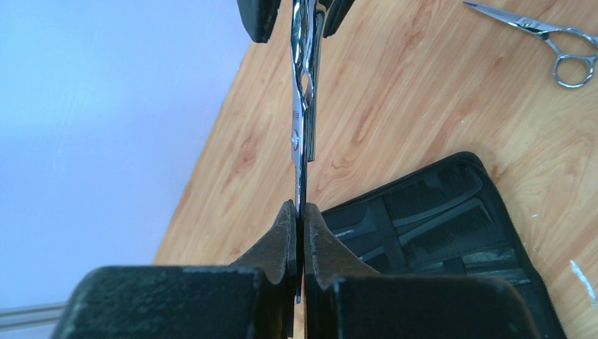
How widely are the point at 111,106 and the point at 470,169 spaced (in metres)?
0.550

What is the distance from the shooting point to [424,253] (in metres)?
0.296

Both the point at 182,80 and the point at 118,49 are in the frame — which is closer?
the point at 118,49

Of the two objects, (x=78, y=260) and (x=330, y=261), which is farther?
(x=78, y=260)

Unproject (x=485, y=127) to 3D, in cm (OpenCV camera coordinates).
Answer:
(17.3, -4.3, 28.8)

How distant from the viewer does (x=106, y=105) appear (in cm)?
51.4

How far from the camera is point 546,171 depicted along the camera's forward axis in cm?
25.1

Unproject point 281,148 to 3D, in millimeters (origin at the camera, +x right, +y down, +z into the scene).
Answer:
(-36, -37, 480)

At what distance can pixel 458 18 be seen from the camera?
323mm

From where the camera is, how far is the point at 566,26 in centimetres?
25.8

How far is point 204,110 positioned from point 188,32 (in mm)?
149

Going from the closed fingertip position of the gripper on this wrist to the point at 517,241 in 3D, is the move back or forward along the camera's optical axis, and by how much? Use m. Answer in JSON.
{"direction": "forward", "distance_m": 0.096}

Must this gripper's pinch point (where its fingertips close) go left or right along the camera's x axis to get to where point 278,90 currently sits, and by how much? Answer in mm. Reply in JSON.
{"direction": "left", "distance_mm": 41}

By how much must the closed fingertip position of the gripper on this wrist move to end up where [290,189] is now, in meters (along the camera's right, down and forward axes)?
(-0.019, 0.008, 0.302)

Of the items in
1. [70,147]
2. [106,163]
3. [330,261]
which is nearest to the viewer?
[330,261]

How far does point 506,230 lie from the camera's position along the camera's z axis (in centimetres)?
25.3

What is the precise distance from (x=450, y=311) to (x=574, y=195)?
28.5 centimetres

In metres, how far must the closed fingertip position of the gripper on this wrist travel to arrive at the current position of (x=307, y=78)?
0.062

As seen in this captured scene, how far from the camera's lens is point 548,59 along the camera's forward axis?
0.263 meters

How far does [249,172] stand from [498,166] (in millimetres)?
372

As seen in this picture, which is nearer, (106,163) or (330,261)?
(330,261)

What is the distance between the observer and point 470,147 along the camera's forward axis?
29.5cm

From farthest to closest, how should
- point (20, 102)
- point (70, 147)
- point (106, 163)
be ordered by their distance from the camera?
point (106, 163) > point (70, 147) > point (20, 102)

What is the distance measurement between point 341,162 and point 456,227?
0.533ft

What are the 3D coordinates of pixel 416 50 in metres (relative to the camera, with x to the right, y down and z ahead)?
(0.129, -0.141, 0.351)

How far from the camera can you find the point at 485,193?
0.868ft

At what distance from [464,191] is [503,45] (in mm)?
147
